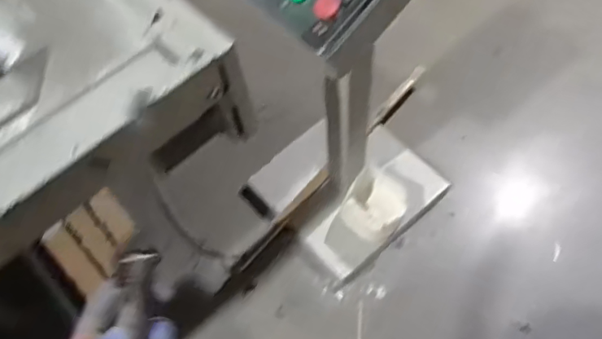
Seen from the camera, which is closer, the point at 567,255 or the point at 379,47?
the point at 567,255

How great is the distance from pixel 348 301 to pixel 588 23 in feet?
4.573

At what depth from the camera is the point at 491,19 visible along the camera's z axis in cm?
199.2

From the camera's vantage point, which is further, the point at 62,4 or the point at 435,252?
the point at 435,252

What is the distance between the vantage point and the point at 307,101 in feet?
5.610

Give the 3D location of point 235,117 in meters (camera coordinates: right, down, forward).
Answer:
(-0.121, -0.094, 1.022)

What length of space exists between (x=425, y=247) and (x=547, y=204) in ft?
1.312

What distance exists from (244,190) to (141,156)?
0.832 meters

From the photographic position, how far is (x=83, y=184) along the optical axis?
0.844 meters

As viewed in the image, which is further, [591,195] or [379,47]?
[379,47]

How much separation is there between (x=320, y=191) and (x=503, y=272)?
1.903ft

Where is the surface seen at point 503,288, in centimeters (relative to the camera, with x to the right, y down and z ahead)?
(58.1, 33.9, 154.6)

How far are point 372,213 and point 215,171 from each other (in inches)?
19.51

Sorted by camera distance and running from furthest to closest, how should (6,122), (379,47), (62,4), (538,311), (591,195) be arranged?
1. (379,47)
2. (591,195)
3. (538,311)
4. (62,4)
5. (6,122)

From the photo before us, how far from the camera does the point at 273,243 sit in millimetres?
1618

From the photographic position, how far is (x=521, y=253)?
1.592 metres

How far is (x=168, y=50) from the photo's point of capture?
0.895m

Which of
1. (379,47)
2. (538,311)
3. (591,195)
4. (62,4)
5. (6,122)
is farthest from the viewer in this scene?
(379,47)

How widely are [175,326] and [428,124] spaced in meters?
1.136

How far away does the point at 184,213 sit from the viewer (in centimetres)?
165.0

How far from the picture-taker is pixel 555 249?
159.7cm

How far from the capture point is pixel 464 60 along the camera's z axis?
6.559ft

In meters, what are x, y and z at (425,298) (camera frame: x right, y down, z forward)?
(0.360, 0.374, 1.563)
